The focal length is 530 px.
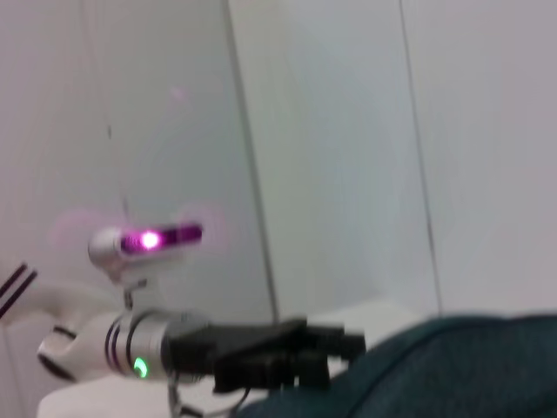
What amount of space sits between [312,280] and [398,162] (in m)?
0.515

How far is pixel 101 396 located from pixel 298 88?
26.84 inches

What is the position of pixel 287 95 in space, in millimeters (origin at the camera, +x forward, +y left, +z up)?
(1160, -7, 254)

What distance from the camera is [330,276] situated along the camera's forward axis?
113.5 cm

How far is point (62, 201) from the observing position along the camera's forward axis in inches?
55.65

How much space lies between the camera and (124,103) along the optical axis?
1.421 meters

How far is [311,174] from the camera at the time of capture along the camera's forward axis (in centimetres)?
112.9

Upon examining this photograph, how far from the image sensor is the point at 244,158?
1517 mm

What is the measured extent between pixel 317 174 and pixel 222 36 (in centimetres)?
59.1

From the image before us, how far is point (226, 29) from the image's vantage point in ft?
4.764

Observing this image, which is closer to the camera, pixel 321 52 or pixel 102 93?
pixel 321 52

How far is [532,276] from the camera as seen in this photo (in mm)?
594

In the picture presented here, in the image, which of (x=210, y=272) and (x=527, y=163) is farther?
(x=210, y=272)

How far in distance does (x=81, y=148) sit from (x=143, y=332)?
1.118 m

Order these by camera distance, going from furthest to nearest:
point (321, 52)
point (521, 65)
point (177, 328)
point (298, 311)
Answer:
1. point (298, 311)
2. point (321, 52)
3. point (521, 65)
4. point (177, 328)

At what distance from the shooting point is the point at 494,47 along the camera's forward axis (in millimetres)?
564

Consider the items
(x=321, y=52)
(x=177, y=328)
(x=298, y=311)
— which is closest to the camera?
(x=177, y=328)

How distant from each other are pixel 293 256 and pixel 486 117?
0.795 metres

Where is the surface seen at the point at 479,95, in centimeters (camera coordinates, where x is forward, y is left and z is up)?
(60.1, -22.1, 13.0)

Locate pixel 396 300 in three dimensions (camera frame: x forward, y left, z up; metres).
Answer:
(0.892, -0.189, -0.152)

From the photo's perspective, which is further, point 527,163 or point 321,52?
point 321,52

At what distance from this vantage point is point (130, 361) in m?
0.411

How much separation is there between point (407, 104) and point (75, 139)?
982 millimetres
